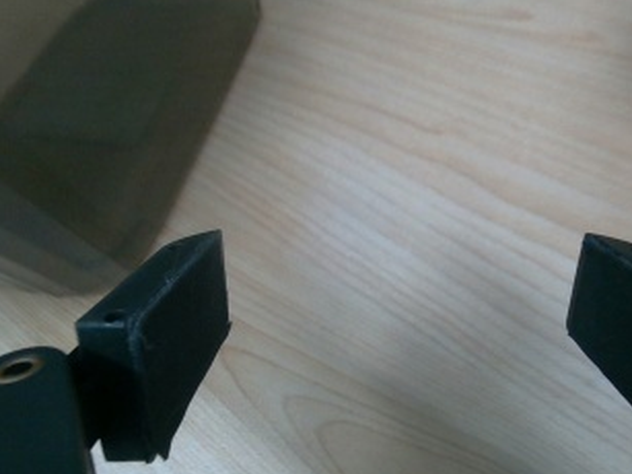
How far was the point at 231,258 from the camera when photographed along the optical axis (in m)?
0.18

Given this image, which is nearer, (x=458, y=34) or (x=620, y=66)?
(x=620, y=66)

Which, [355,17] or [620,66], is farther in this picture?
[355,17]

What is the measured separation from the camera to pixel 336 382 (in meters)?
0.15

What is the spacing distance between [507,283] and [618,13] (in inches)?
6.69

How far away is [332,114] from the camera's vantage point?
8.41 inches

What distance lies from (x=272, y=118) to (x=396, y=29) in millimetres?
86

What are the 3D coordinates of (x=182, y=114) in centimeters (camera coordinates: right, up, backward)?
(-6.1, 5.7, -21.2)

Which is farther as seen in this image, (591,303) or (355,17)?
(355,17)

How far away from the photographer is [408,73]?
0.721 ft

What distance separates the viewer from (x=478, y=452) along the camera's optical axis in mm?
135

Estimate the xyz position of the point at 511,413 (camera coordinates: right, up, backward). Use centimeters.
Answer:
(6.3, -5.7, -13.9)

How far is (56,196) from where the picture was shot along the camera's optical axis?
16.1 centimetres

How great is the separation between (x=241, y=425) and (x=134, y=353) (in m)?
0.10

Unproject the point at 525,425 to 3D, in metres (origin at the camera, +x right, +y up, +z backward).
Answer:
(0.067, -0.060, -0.136)

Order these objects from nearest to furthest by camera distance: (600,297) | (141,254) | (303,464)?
(600,297)
(303,464)
(141,254)

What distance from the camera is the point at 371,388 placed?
15.0 centimetres

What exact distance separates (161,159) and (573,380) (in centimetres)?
18.6

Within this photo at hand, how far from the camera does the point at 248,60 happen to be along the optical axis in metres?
0.24

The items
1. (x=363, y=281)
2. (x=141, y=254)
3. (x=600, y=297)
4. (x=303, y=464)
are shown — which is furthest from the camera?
(x=141, y=254)

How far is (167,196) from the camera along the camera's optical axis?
0.20m

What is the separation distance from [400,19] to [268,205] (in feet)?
0.44

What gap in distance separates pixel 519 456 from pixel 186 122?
19.2 centimetres
